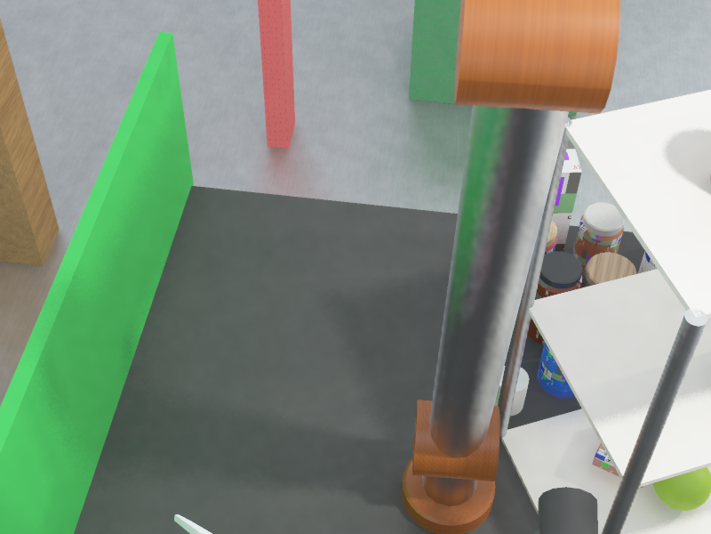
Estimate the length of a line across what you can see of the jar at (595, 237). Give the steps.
True span ≈ 6.4 cm
Endpoints: (577, 233), (619, 243)
Apparent span = √((619 - 577)² + (243 - 233)²) = 43 px
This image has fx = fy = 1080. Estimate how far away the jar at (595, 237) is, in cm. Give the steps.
Depth = focal length · true span / apparent span = 1080 · 6.4 / 43 = 160.7 cm
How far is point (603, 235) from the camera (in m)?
1.615
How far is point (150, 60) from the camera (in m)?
1.551
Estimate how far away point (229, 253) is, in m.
1.713
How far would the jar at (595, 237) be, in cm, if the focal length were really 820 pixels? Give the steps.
Depth = focal length · true span / apparent span = 820 · 6.4 / 43 = 122.0 cm
